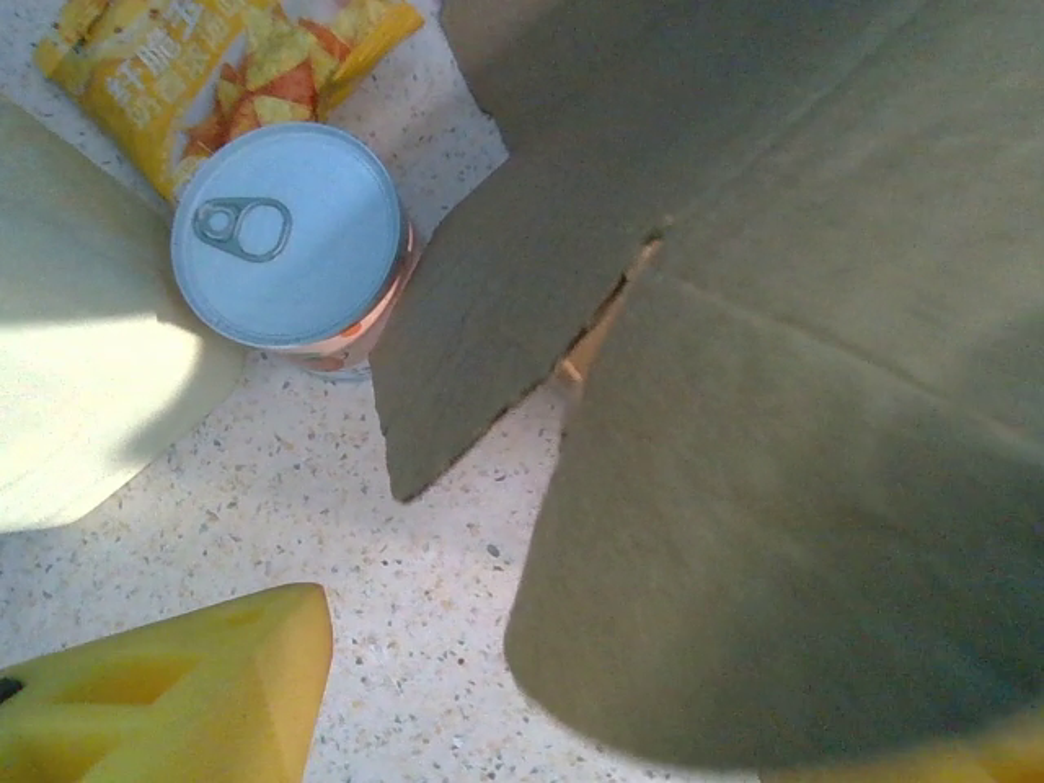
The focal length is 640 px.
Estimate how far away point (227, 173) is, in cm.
20.5
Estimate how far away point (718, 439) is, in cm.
5.1
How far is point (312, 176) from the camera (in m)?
0.20
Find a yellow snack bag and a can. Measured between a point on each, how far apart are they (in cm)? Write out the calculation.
Yellow snack bag: at (175, 77), depth ≈ 25.4 cm
Can: at (291, 240), depth ≈ 20.1 cm
Gap across the image ≈ 10.4 cm
Depth gap = 25.4 - 20.1 = 5.3 cm
Straight-line distance = √(gap across the image² + depth gap²) = √(10.4² + 5.3²) = 11.7 cm
